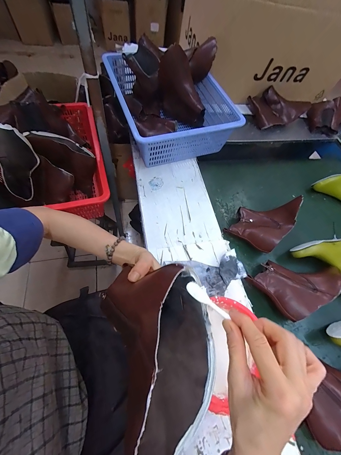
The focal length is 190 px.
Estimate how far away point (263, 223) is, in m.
0.56
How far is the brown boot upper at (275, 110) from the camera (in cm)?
88.6
